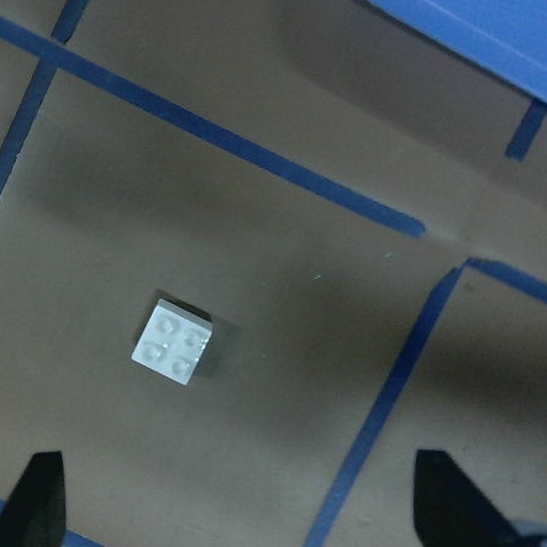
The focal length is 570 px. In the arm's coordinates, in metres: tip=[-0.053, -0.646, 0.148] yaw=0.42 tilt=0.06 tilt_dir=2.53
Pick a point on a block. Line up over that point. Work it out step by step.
Block: at (175, 336)
Spot straight below the gripper: (230, 340)
Gap right in the image ~ -0.028 m
Gap up in the image ~ 0.007 m
Image right, in the arm's axes = (cos(yaw), sin(yaw)) = (cos(0.42), sin(0.42)) = (0.913, 0.408)
Image up, in the arm's axes = (-sin(yaw), cos(yaw)) = (-0.408, 0.913)
Move = gap right * image right + gap up * image up = -0.028 * (0.913, 0.408) + 0.007 * (-0.408, 0.913) = (-0.028, -0.005) m
Goal = tip + move = (-0.053, -0.646) + (-0.028, -0.005) = (-0.081, -0.651) m
Distance to move = sqrt((-0.028)**2 + (-0.005)**2) = 0.028 m
Lined up already (within 0.02 m)? 0.028 >= 0.02, so no
